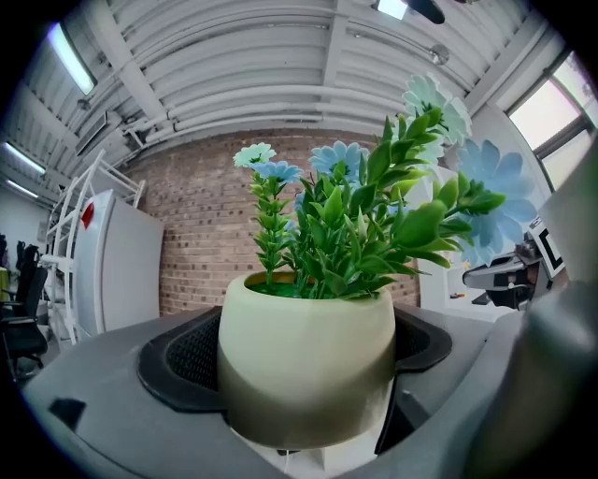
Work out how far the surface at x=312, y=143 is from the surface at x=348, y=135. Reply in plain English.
~43.7 cm
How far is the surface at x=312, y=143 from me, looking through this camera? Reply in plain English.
The depth is 121.1 cm.
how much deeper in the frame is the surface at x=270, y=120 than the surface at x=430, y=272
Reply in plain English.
Depth difference is 28.5 cm.
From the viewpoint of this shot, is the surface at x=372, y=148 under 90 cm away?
No
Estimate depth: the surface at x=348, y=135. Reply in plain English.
Approximately 127.4 cm.
